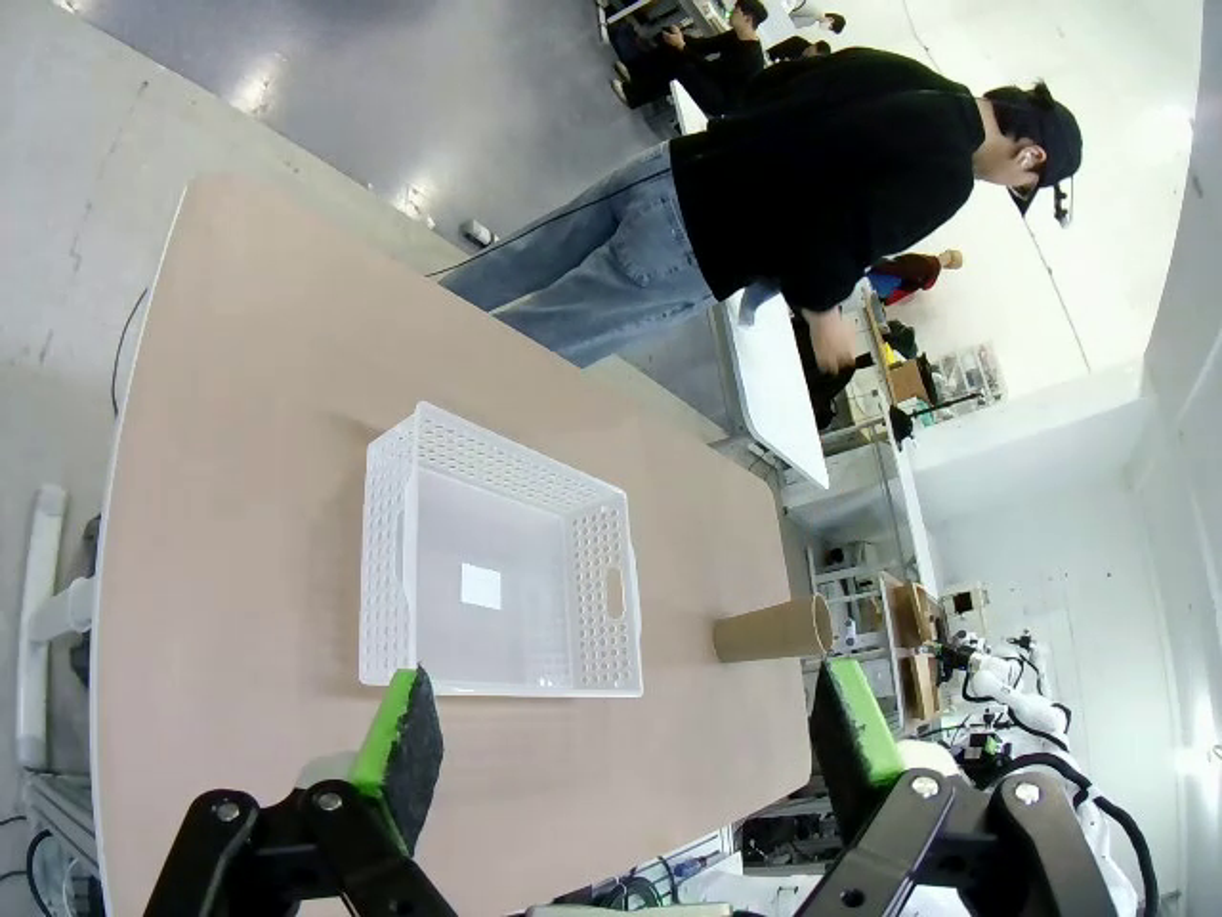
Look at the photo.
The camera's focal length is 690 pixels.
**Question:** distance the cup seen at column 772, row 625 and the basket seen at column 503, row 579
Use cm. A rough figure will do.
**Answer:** 45 centimetres

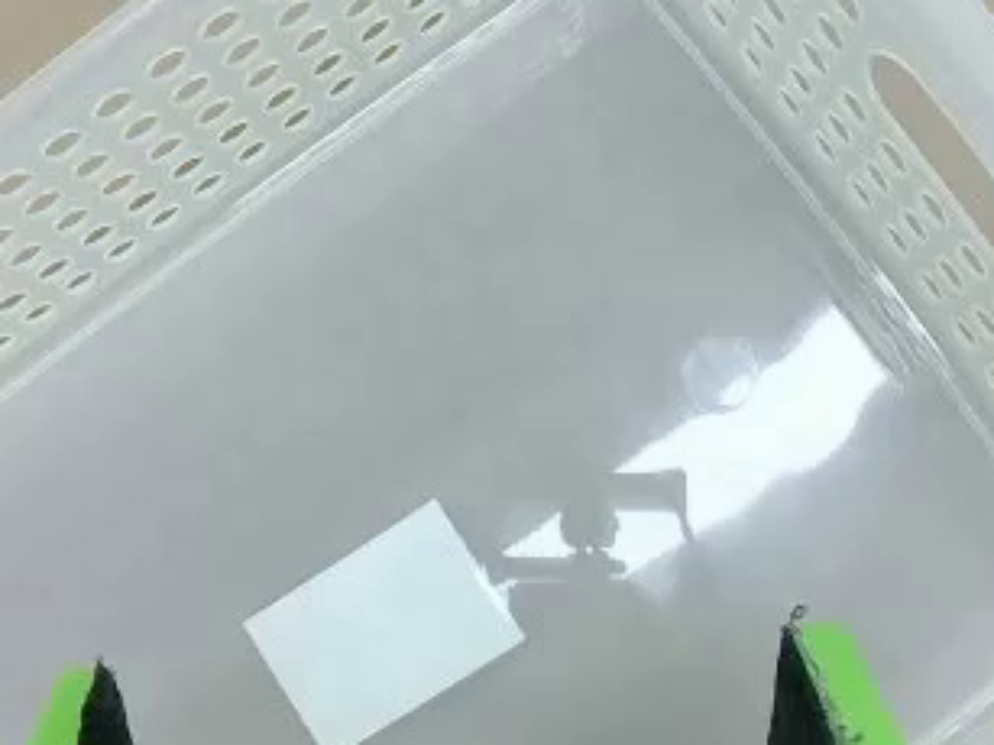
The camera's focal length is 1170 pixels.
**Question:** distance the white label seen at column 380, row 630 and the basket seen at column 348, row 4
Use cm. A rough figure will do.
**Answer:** 13 centimetres

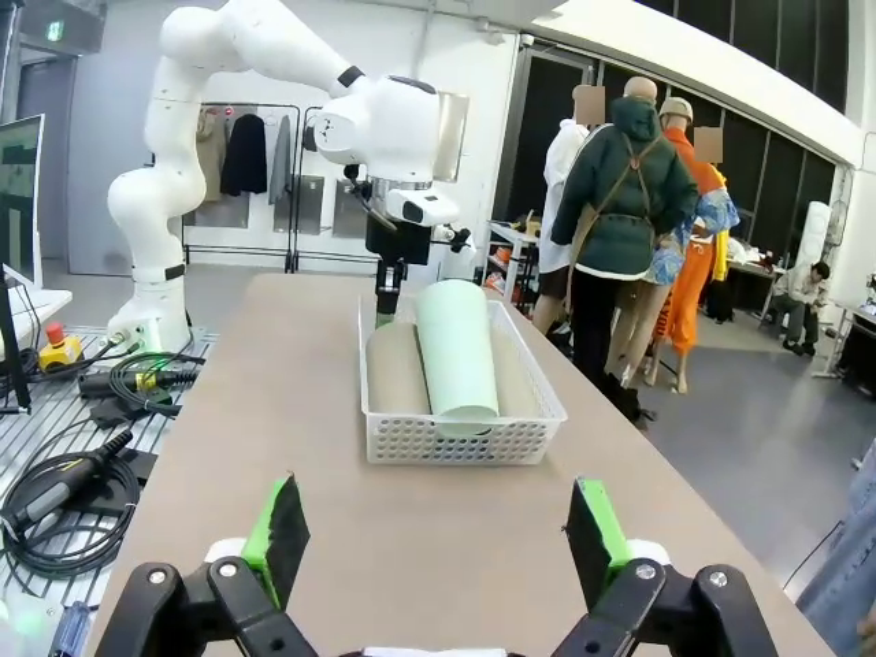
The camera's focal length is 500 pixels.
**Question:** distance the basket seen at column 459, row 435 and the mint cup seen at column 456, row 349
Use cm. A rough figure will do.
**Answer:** 9 centimetres

